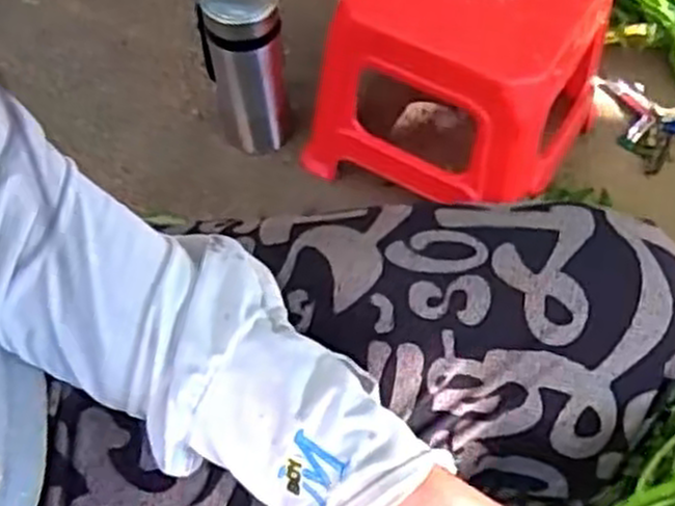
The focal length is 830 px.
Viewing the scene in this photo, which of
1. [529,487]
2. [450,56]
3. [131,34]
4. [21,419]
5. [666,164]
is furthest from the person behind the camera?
[131,34]

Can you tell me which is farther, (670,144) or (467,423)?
(670,144)

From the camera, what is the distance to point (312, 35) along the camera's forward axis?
1.13 metres

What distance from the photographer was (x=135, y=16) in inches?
44.02

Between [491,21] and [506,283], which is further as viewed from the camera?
[491,21]

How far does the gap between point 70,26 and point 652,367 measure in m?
0.96

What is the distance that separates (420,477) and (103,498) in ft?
0.48

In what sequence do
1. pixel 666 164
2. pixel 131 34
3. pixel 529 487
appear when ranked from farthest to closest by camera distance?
pixel 131 34
pixel 666 164
pixel 529 487

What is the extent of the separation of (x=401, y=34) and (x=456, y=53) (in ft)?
0.19

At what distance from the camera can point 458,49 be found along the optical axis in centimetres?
76.4

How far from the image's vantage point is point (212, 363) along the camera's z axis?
35.2 cm

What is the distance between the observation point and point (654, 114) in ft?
3.35

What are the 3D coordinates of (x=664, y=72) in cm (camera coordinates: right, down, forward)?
(41.3, -22.9, 103.9)

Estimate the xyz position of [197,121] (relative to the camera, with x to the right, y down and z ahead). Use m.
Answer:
(-0.176, -0.166, 1.032)

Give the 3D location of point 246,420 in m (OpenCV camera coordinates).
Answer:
(-0.039, 0.072, 0.362)

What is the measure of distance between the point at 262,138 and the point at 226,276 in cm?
64.4

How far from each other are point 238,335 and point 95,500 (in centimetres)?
10.6

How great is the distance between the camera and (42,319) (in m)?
0.36

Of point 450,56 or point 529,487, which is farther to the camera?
point 450,56

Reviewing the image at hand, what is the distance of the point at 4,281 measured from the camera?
0.35m

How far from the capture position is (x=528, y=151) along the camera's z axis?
779 millimetres

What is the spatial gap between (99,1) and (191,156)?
0.30 meters

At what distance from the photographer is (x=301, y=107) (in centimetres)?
107.3
